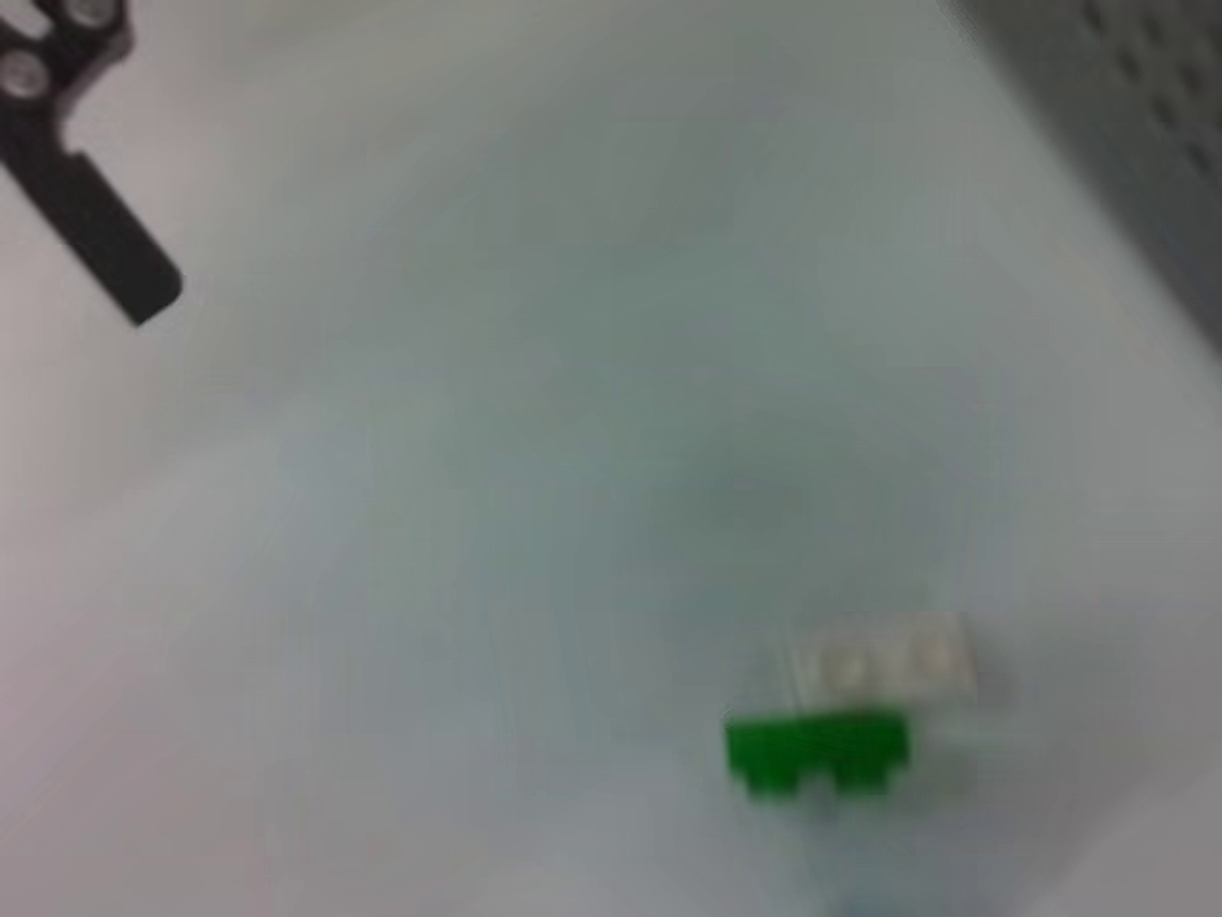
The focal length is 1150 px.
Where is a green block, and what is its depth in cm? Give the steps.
Location: (854, 749)
Opposite edges: (728, 752), (909, 752)
Span in pixels = 909 - 728 = 181 px
Actual span ~ 3.1 cm
Distance from the camera = focal length * actual span / span in pixels = 1150 * 3.1 / 181 = 19.7 cm
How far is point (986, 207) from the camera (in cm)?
23.5
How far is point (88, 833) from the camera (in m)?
0.21
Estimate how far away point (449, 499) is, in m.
0.23
